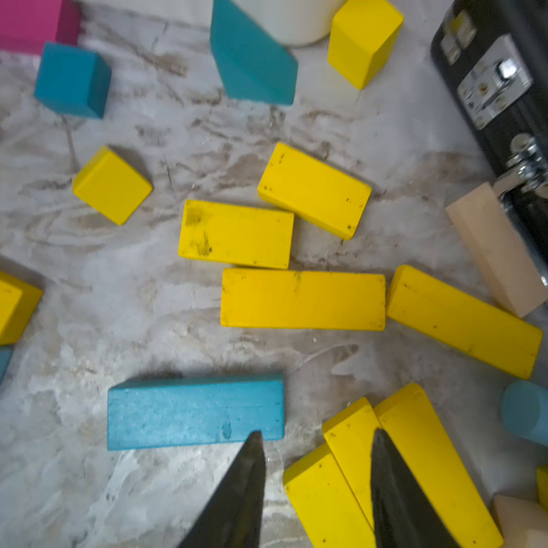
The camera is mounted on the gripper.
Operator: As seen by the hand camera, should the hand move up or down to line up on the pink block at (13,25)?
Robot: up
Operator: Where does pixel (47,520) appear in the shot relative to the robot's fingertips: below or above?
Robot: below
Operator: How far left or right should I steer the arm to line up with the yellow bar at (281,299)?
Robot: 0.9 inches left
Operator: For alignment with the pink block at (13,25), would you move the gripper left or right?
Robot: left
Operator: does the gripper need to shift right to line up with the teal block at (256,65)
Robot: no
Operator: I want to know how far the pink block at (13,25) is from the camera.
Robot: 6.6 inches
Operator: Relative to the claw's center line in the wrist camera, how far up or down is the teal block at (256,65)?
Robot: 4.2 inches up
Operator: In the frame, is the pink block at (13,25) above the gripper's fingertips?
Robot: yes
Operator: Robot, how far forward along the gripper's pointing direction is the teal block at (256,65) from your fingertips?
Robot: 5.4 inches
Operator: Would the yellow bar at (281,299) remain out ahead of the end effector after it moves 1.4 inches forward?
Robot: yes
